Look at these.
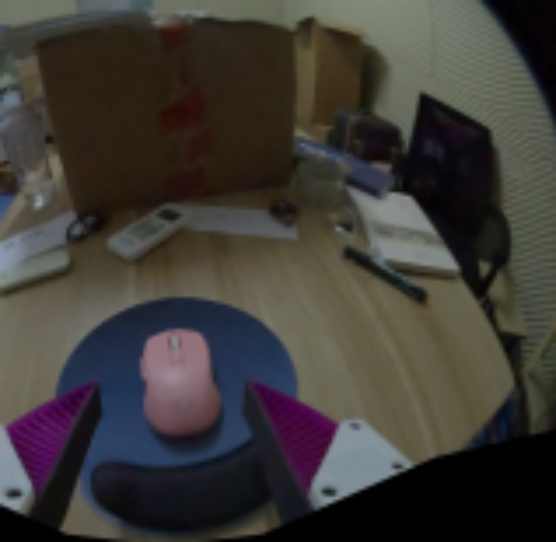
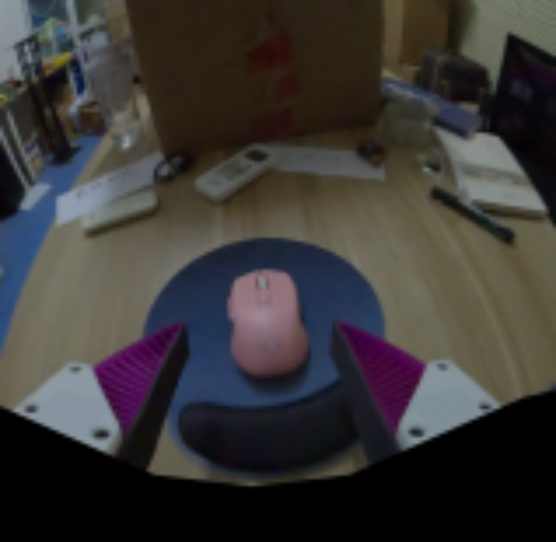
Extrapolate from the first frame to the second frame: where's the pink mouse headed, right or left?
Right.
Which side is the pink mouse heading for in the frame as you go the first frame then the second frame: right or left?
Right.
